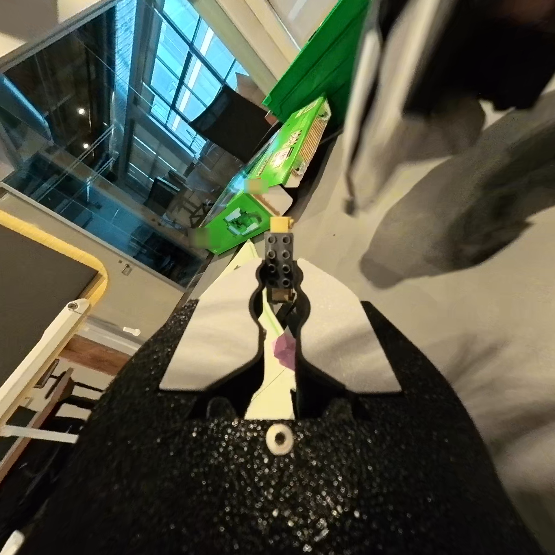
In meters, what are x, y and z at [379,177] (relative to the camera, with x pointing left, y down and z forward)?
(-0.055, -0.054, 0.127)

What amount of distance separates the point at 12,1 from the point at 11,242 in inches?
127.23

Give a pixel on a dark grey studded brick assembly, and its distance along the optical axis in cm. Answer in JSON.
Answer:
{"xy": [279, 261], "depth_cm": 13.0}

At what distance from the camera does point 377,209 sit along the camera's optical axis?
0.221 metres

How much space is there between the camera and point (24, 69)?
2.540 m

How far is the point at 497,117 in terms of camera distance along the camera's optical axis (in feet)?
0.580

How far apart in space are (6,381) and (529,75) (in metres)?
0.516

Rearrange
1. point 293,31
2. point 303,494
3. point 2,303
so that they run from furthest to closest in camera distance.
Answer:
point 293,31
point 2,303
point 303,494

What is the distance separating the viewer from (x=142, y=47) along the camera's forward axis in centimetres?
361.4

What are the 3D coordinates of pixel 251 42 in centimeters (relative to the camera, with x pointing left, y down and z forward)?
(35.1, -321.5, 319.1)

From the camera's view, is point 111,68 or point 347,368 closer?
point 347,368

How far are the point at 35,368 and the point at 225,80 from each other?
5.143m

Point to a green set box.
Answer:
[270, 177]

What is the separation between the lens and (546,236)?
0.373ft

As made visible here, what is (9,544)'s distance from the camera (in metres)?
0.317

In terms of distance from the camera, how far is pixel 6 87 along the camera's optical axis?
2286 millimetres

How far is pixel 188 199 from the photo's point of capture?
4100mm

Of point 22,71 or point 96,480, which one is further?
point 22,71

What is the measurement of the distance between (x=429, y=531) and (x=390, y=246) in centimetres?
17.3
